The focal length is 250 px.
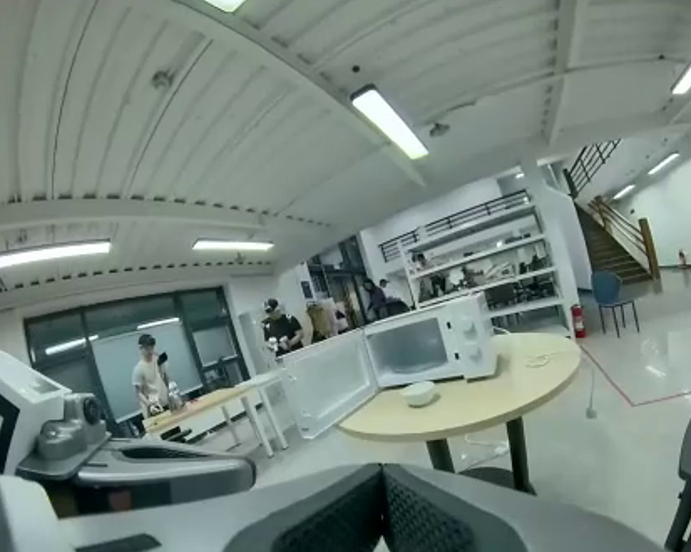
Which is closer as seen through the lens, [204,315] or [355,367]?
[355,367]

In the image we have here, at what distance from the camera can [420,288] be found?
12.775 feet

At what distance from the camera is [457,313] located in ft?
2.264

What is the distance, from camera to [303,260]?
209.87 inches

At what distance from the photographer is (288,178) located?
305.4cm

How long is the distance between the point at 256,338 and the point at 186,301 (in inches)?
57.26

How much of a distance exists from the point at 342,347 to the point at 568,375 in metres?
0.679

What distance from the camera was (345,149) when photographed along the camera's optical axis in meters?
2.826

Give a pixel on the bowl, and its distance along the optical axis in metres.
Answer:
(422,393), 0.614 metres

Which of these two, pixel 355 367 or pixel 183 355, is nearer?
pixel 355 367

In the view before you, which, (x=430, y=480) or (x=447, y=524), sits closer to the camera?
(x=447, y=524)

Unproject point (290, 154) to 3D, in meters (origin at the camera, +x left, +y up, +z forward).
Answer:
(0.584, 1.269, 2.661)

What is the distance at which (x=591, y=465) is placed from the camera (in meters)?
0.660

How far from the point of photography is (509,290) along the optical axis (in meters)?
3.318

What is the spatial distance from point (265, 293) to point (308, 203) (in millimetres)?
2198

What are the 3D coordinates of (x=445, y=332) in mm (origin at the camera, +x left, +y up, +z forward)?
(-313, -168, 738)

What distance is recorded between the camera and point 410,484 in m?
0.067

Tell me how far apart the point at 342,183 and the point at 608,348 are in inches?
149.59
